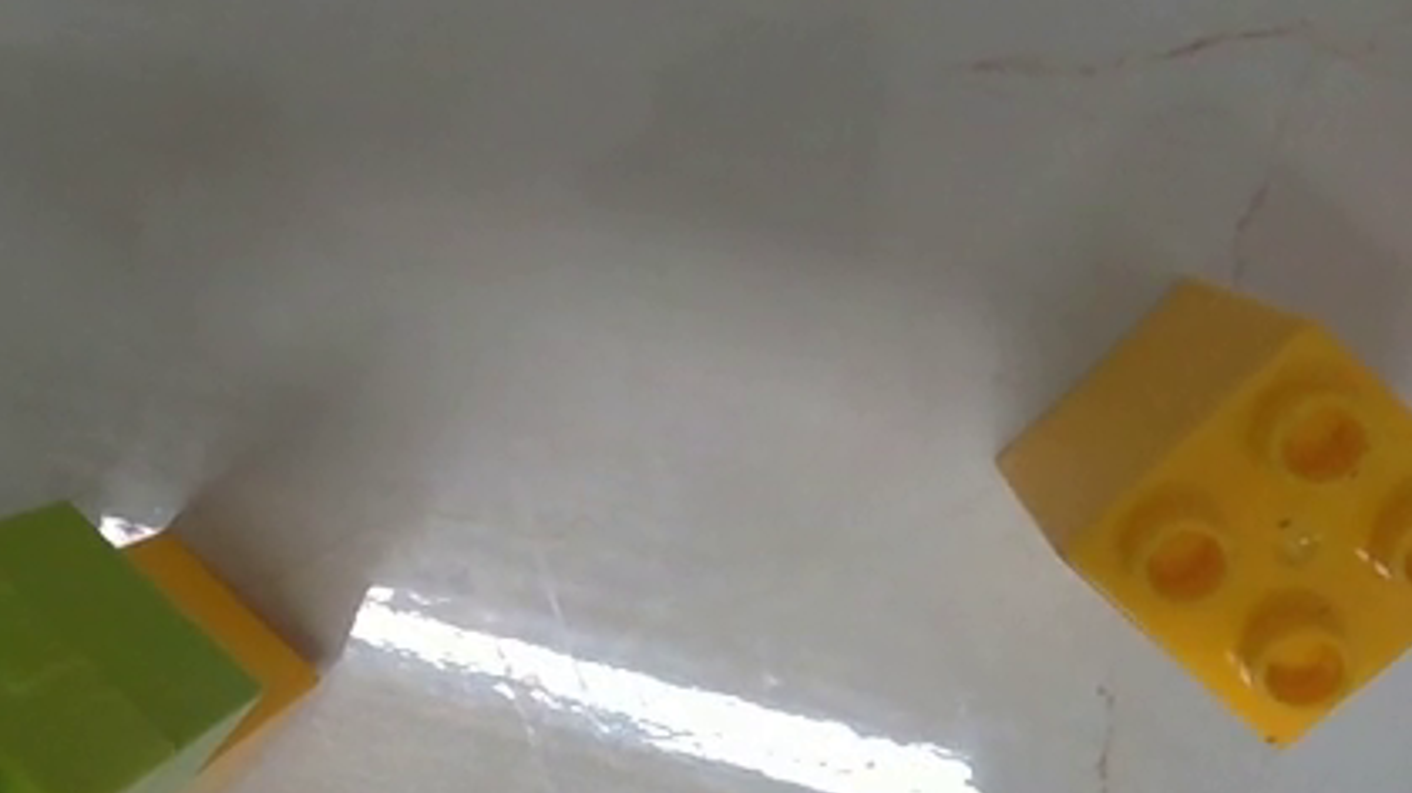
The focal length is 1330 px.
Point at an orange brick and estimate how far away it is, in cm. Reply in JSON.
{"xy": [1272, 546], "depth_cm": 12.7}
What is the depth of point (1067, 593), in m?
0.17
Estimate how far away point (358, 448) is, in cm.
18.1
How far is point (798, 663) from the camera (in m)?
0.18
